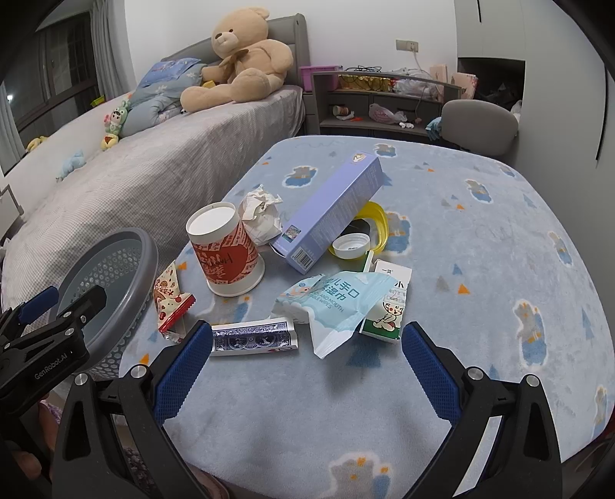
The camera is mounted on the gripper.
How far does the small carton @ x=388, y=307 sit from the purple box @ x=334, y=211?
About 10.9 centimetres, straight-line.
How far does the playing-card box @ x=254, y=338 sit from the chair @ x=477, y=123?
About 99.5 centimetres, straight-line.
How far does the white cap @ x=350, y=246 sit from the blanket-covered table @ x=481, y=250?
About 18.8 centimetres, straight-line.
How far does the upturned red paper cup @ x=227, y=253 sit from the crumpled tissue @ x=261, y=215?
About 5.2 centimetres, straight-line.
Ignore everything else; how wide is the white cap @ x=350, y=246?
roughly 3.9 centimetres
How do the white cap @ x=350, y=246 and the playing-card box @ x=254, y=338 compare, which is closer to the camera?
That's the playing-card box.
Of the purple box @ x=334, y=211 and the small carton @ x=388, y=307, which sits deeper in the scene?
The more distant is the purple box.
Which one is closer up, the chair @ x=477, y=123 or the upturned red paper cup @ x=227, y=253?
It looks like the upturned red paper cup is nearer.
